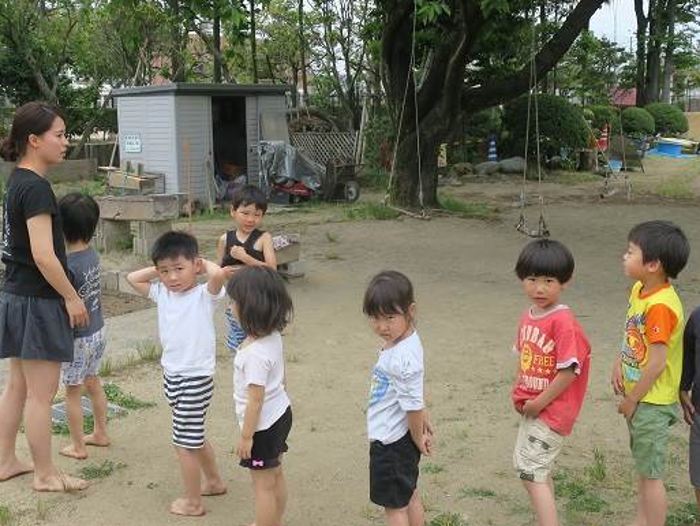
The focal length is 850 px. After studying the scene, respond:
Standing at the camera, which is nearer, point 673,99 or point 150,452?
point 150,452

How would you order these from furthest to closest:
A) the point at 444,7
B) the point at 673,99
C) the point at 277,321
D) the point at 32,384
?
1. the point at 673,99
2. the point at 444,7
3. the point at 32,384
4. the point at 277,321

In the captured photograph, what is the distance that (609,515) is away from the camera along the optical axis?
139 inches

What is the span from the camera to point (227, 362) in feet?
18.8

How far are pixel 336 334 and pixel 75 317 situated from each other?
3125 mm

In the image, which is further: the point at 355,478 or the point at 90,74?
the point at 90,74

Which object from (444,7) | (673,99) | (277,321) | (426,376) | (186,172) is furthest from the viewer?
(673,99)

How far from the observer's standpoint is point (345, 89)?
907 inches

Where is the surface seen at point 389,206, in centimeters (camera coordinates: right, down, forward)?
(61, -87, 1315)

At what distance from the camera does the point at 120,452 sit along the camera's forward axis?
424cm

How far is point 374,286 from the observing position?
2.83 m

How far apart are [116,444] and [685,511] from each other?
8.82 ft

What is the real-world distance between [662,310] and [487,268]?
612 centimetres

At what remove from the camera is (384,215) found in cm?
1283

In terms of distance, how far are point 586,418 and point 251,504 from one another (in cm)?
198

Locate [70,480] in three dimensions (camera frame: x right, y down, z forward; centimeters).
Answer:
(-124, 96, 380)

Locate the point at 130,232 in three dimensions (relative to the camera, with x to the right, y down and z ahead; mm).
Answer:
(-2557, -351, 9945)

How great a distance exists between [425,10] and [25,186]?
4.64 metres

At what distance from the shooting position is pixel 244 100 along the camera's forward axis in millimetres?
15945

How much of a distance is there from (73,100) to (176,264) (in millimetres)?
21802

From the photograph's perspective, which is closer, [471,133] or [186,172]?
[186,172]

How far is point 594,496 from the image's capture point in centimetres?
369

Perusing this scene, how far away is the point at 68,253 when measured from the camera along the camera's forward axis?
4009mm
